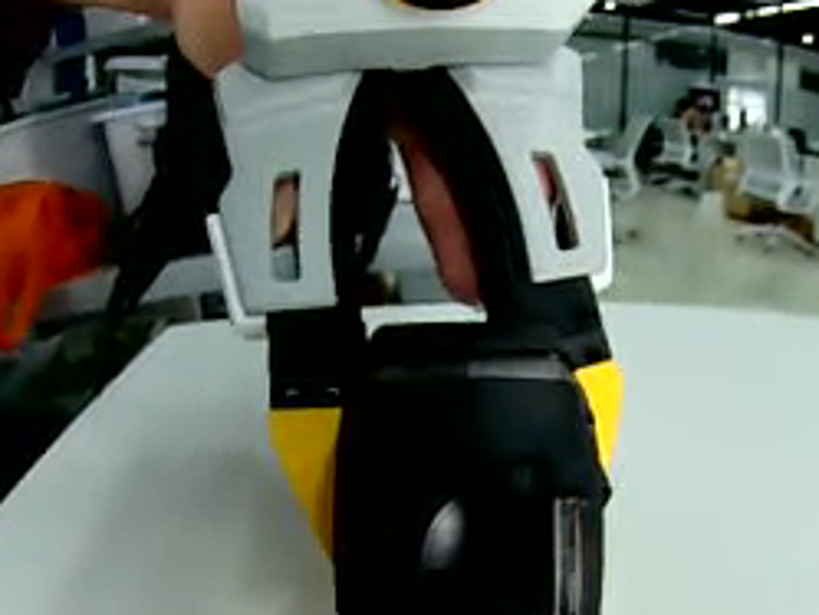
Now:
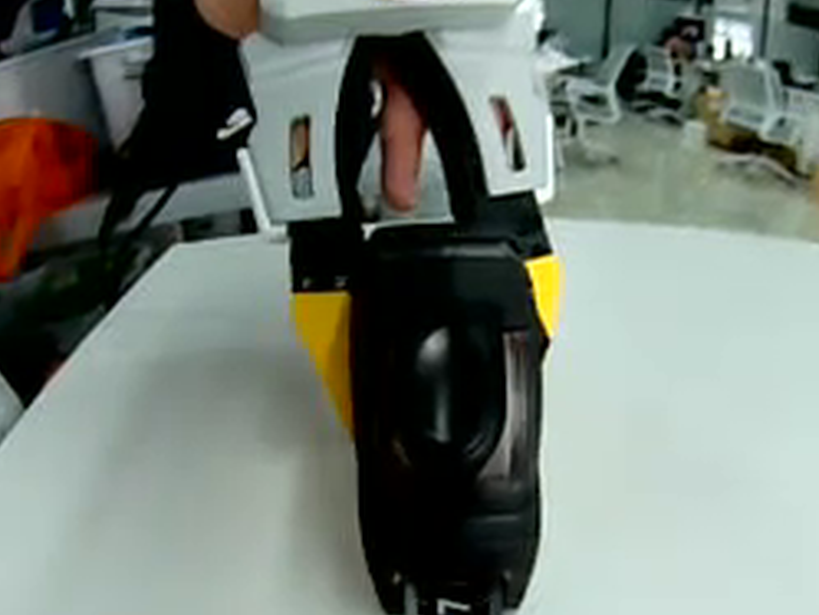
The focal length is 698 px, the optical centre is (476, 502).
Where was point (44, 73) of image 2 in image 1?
[56, 136]
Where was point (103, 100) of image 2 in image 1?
[116, 166]
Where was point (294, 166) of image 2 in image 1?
[276, 238]
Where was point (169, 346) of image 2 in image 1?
[152, 447]
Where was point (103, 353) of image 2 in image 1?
[82, 449]
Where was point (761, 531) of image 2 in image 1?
out of view
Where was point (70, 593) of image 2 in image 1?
out of view
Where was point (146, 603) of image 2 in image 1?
out of view
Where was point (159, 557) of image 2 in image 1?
out of view
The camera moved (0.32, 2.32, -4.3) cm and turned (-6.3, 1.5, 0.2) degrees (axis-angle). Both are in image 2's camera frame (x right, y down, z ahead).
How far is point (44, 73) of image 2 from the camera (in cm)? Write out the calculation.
Match in image 1: (56, 136)
Lens distortion: too large to triangulate
Estimated depth: about 82.9 cm
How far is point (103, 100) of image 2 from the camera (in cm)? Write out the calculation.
Match in image 1: (116, 166)
Lens distortion: too large to triangulate
Estimated depth: about 94.9 cm
